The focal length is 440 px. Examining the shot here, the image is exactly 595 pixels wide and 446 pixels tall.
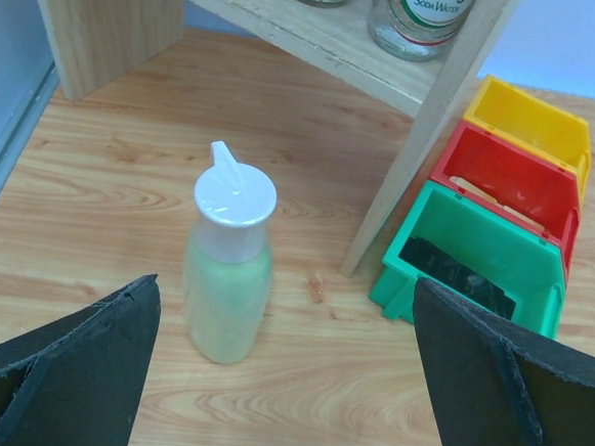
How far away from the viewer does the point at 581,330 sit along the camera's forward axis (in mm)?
466

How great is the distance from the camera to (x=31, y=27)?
559mm

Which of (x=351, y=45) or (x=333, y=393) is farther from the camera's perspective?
(x=333, y=393)

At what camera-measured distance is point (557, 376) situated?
0.236 feet

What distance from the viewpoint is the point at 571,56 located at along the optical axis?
0.721 metres

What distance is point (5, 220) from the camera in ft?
1.371

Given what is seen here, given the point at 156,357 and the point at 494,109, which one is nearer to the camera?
the point at 156,357

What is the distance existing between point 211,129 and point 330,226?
0.193 meters

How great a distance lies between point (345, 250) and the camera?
471 mm

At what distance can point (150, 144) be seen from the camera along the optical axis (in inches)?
20.04

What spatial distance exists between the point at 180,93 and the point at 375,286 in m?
0.354

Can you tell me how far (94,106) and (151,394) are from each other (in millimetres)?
354

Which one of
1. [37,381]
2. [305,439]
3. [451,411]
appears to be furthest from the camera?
[305,439]

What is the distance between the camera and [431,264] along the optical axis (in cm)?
46.3

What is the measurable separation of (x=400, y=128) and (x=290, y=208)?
22.4cm

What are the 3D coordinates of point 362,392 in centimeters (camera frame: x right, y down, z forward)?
(5.6, 14.8, 38.4)

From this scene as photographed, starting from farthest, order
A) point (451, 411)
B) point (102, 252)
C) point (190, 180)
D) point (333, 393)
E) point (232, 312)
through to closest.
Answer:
point (190, 180), point (102, 252), point (333, 393), point (232, 312), point (451, 411)

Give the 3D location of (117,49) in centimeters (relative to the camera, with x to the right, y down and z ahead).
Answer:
(-22.2, -21.4, 54.3)

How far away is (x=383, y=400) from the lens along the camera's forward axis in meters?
0.383

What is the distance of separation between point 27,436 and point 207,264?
212 millimetres

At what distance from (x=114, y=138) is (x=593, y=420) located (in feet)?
1.721

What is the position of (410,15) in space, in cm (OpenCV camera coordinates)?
(7.2, -13.3, 28.7)

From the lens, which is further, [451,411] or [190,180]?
[190,180]
